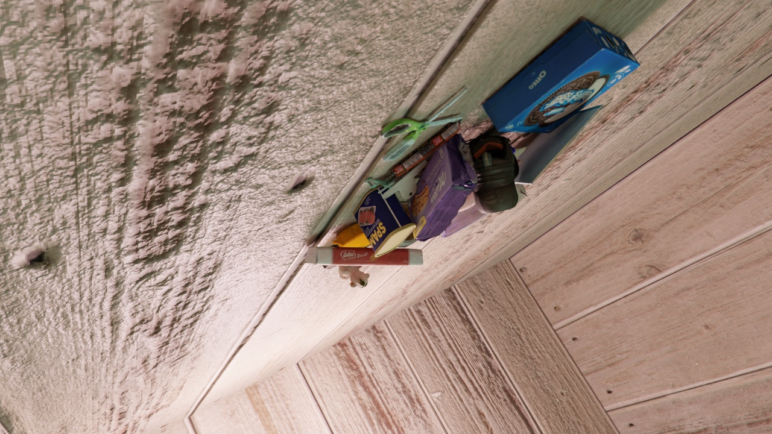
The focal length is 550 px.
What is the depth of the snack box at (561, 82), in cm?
91.2
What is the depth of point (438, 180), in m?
0.925
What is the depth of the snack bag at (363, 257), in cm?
109.9
